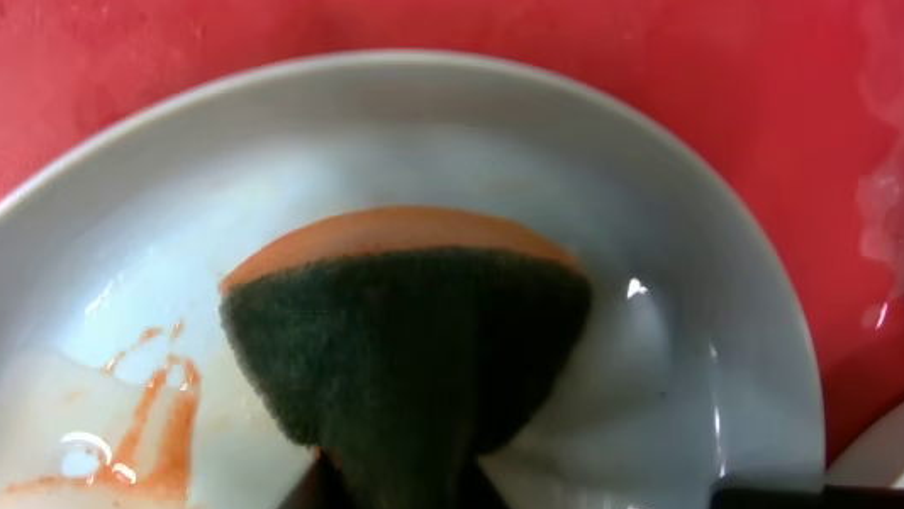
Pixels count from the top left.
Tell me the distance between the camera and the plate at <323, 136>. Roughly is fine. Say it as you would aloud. Nine centimetres
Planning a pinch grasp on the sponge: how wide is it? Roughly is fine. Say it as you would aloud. Six centimetres
